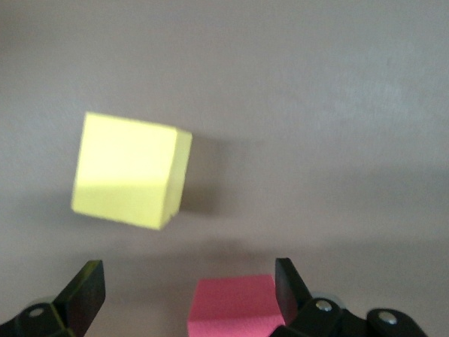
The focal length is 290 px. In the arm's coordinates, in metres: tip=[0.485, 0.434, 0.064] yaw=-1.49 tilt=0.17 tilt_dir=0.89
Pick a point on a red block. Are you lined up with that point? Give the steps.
Red block: pixel (235, 307)
Where the gripper would land: (206, 231)
Error right in the picture ≈ 0.023 m
Error up in the picture ≈ -0.035 m
Picture right, in the arm's axes = (cos(yaw), sin(yaw)) = (cos(-1.49), sin(-1.49)) = (0.081, -0.997)
Picture up, in the arm's axes = (-sin(yaw), cos(yaw)) = (0.997, 0.081)
Move = error right * picture right + error up * picture up = 0.023 * (0.081, -0.997) + (-0.035) * (0.997, 0.081) = (-0.033, -0.026) m
New position = tip + move = (0.485, 0.434) + (-0.033, -0.026) = (0.452, 0.408) m
Length of the move = sqrt((-0.033)^2 + (-0.026)^2) = 0.042 m
Lined up (within 0.02 m)? 0.042 >= 0.02, so no
